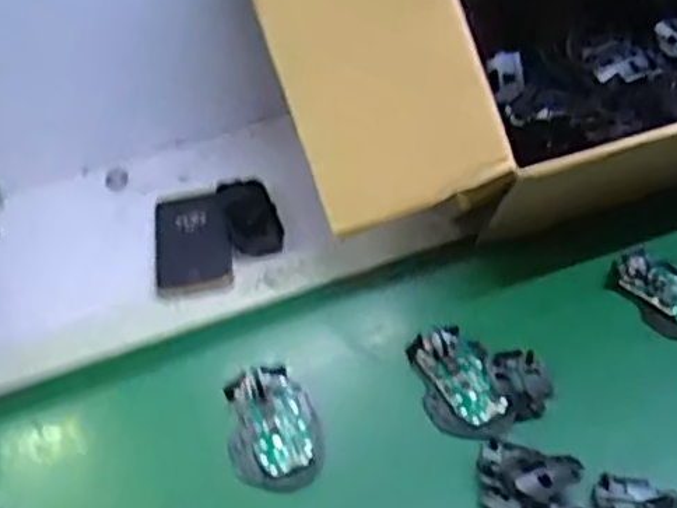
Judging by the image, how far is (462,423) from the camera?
0.688m

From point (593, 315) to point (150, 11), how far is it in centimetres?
57.4

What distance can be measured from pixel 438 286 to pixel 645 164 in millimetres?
223

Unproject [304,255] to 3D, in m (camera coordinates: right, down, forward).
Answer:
(-0.032, 0.001, 0.822)

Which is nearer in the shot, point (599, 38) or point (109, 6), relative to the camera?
point (599, 38)

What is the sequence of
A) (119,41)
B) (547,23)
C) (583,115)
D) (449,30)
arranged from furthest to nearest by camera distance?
(119,41) → (547,23) → (583,115) → (449,30)

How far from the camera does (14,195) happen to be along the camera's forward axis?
961 millimetres

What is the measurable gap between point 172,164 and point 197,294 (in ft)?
0.755

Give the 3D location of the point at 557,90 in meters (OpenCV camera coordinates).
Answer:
(0.209, -0.157, 0.784)

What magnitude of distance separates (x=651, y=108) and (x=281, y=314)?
408 millimetres

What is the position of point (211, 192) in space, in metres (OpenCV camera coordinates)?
(-0.133, -0.065, 0.911)

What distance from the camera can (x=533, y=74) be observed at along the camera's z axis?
0.781 metres

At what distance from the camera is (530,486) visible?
1.993 feet

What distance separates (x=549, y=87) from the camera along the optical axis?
2.573 feet

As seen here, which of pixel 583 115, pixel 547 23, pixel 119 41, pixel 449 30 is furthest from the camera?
pixel 119 41

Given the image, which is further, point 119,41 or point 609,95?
point 119,41

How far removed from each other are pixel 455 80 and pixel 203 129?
387 mm

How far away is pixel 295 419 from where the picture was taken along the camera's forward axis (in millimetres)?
700

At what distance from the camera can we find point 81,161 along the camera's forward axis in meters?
0.982

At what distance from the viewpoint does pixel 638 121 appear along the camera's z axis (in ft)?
2.566

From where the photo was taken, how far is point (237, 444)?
0.694m

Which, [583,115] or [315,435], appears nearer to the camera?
[315,435]

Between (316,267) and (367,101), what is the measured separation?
0.171 meters
